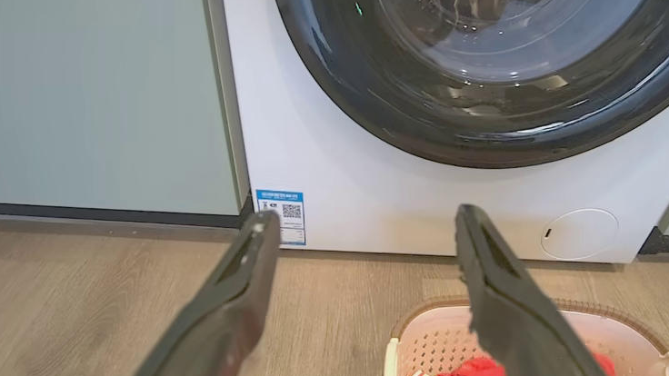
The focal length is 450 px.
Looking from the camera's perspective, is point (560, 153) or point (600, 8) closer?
point (600, 8)

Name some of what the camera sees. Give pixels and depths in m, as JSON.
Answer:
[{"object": "basket", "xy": [645, 360], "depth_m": 0.443}]

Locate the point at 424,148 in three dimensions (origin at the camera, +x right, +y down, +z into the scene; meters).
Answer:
(0.110, -0.048, 0.531)

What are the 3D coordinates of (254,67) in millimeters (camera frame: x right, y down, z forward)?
(-92, -140, 522)

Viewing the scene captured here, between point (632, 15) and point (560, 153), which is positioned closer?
point (632, 15)

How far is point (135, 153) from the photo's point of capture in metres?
0.641

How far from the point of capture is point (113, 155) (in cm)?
64.7

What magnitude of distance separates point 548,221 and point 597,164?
11.4cm

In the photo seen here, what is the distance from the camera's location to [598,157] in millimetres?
553

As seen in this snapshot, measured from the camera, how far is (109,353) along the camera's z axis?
633mm

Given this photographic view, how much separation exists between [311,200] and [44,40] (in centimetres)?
37.6

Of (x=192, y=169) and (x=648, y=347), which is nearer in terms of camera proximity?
(x=648, y=347)

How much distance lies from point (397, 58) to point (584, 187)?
0.326m

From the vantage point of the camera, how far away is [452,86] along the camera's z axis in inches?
19.81

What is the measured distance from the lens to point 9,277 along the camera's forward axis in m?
0.740

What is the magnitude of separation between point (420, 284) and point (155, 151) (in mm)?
435

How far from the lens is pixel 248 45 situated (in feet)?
1.661

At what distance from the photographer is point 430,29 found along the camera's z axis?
490 millimetres
